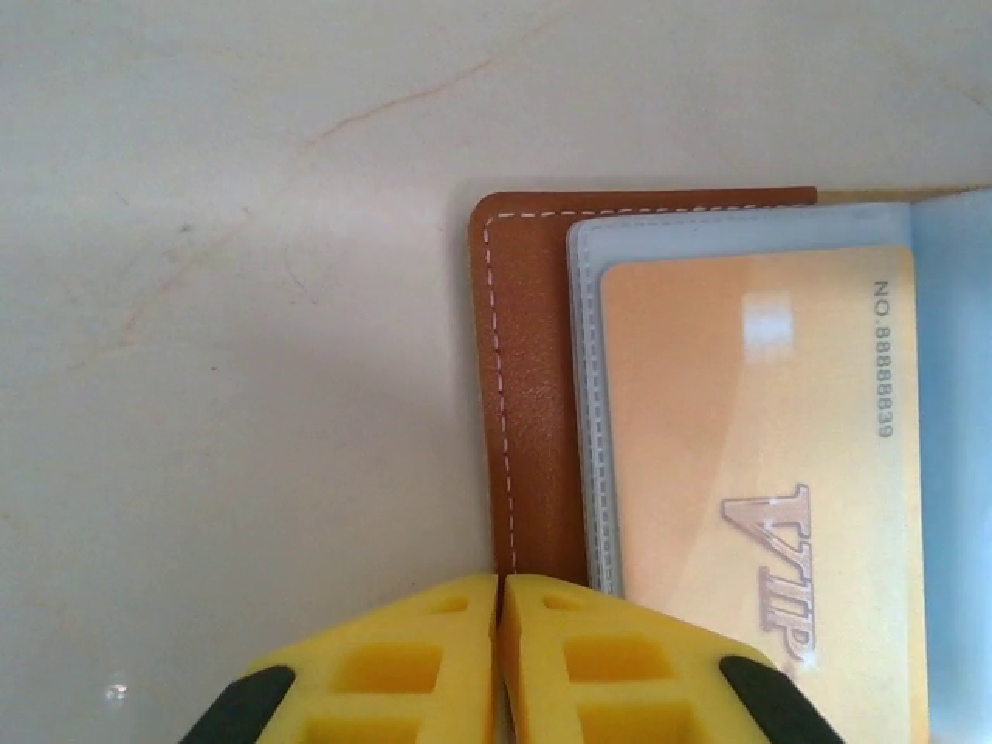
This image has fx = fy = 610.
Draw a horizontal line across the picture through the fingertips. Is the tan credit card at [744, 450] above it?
Yes.
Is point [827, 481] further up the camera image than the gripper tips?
Yes.
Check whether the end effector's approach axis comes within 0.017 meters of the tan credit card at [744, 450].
No.
